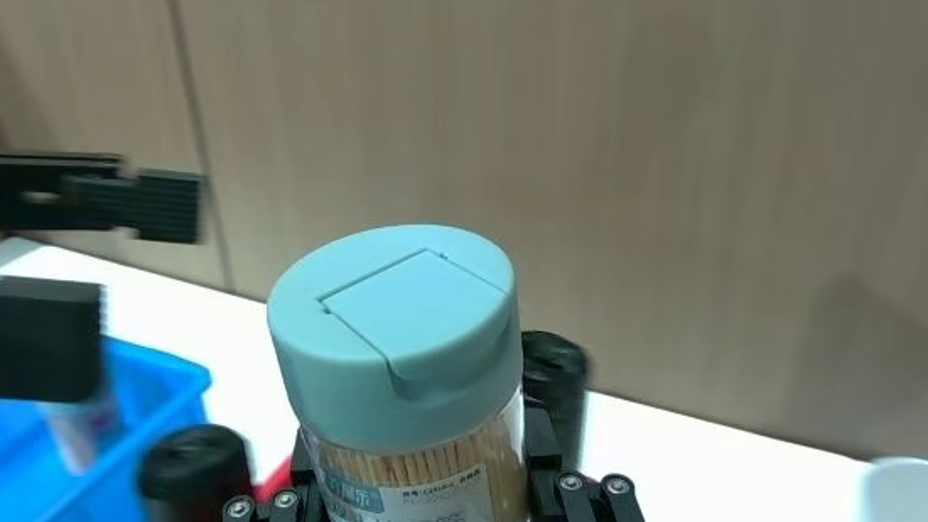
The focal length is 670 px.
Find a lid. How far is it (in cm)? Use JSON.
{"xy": [395, 326], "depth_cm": 10.6}
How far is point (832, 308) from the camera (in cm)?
42.4
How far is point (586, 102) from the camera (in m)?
0.45
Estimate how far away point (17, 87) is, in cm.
75.2
